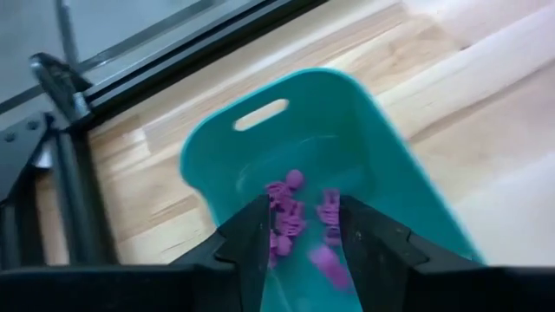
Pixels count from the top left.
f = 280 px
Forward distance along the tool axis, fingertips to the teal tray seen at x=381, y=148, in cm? approx. 4.5cm
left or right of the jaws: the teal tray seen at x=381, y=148 right
